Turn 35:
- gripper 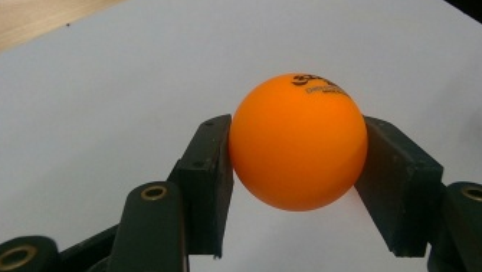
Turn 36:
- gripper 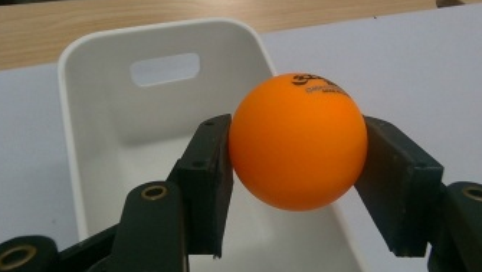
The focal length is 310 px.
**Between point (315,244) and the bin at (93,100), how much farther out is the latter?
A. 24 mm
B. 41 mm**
A.

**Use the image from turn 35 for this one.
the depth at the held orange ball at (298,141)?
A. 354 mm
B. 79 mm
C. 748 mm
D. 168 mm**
B.

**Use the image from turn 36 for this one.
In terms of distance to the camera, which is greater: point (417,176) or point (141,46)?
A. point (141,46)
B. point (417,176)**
A.

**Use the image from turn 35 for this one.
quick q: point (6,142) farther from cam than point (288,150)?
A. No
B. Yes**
B.

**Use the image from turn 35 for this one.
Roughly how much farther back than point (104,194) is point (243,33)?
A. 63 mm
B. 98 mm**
B.

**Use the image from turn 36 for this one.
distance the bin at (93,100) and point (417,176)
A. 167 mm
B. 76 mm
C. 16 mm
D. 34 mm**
A.

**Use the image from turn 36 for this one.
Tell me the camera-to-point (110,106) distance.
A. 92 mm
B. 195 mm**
B.

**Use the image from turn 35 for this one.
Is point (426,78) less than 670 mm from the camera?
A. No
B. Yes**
B.

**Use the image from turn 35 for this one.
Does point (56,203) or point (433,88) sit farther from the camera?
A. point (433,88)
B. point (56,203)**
A.

